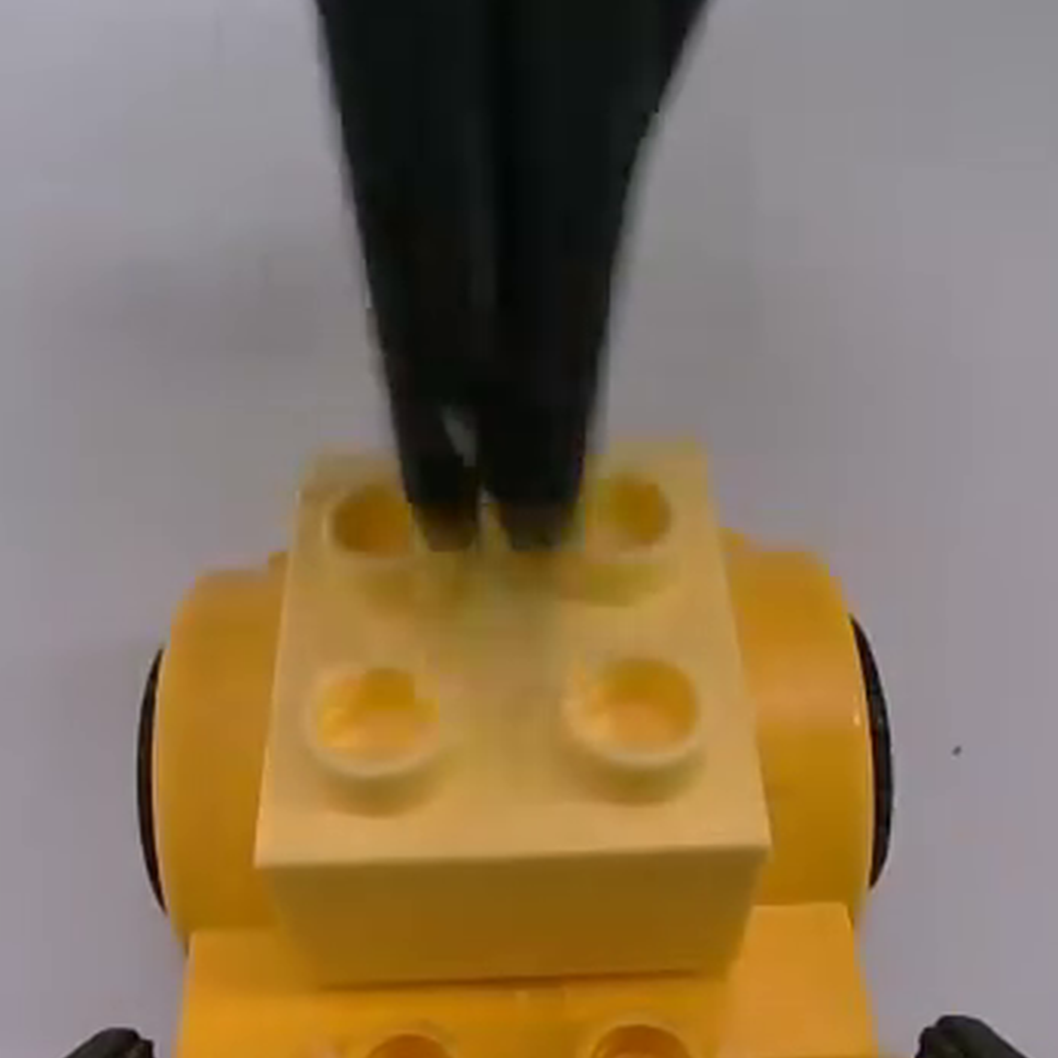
> Grasp planning: width of the block at <516, 779> (centimeters)? No need to be exact. Format: JSON
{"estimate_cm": 3}
